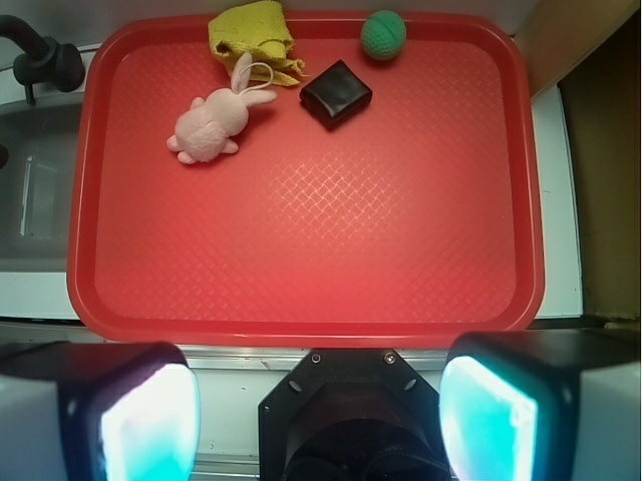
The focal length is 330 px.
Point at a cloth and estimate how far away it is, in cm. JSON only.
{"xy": [251, 35], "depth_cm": 28.0}
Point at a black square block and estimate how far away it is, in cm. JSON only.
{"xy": [337, 92], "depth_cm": 28.4}
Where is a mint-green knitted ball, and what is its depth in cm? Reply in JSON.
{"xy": [383, 33], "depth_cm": 27.8}
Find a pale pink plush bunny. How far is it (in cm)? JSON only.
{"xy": [211, 123], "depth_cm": 27.0}
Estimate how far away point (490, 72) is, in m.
0.30
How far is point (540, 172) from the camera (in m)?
0.30
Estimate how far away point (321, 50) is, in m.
0.31
